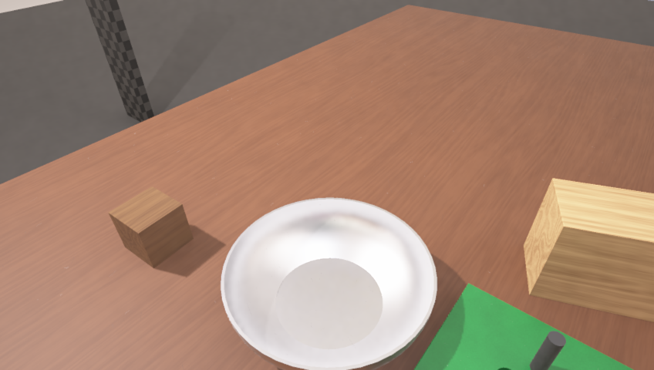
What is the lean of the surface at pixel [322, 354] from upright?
~63°

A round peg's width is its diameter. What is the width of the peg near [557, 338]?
~1.0 centimetres

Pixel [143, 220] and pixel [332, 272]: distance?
~16.7 centimetres

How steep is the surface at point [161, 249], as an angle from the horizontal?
~90°

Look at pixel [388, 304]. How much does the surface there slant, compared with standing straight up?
~63°

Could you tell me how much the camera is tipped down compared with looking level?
~38°

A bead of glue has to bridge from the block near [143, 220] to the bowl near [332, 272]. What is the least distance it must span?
~6.9 centimetres

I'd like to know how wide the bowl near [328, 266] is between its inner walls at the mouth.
~15.3 centimetres

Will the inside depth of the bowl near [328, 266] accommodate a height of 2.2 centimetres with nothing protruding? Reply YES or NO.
YES

